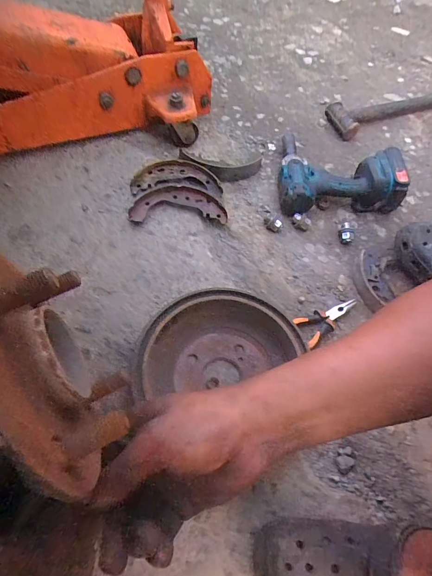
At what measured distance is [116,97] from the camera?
25.04 inches

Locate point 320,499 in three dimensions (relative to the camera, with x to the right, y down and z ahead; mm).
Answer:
(130, 263, 419)

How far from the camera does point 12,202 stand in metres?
0.626

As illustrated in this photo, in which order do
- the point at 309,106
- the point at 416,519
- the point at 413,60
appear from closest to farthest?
the point at 416,519, the point at 309,106, the point at 413,60

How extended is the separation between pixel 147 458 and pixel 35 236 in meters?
0.525

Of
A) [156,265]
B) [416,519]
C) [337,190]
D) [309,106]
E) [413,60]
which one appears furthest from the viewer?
[413,60]

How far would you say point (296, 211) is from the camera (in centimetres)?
64.0

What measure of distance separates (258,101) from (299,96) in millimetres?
104

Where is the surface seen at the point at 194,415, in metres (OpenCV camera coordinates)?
(-0.013, 0.079, 0.208)

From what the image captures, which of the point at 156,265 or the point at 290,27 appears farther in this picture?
the point at 290,27

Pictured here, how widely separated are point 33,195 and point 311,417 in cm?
63.9

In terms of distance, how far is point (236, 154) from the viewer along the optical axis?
727 mm

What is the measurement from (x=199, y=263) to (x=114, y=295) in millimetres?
150

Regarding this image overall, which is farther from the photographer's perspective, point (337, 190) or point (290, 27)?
point (290, 27)

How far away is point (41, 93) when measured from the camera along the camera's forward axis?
23.88 inches

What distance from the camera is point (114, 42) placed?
622mm

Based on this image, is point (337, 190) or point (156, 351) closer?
point (156, 351)

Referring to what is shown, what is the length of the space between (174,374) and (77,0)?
47.26 inches

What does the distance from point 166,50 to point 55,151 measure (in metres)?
0.287

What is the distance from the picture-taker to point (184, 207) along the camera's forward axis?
62.2 cm

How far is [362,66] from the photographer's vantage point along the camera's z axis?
0.925 metres

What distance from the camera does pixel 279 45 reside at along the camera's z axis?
93.5 centimetres

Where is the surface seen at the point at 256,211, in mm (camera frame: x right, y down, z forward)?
(78, -149, 661)
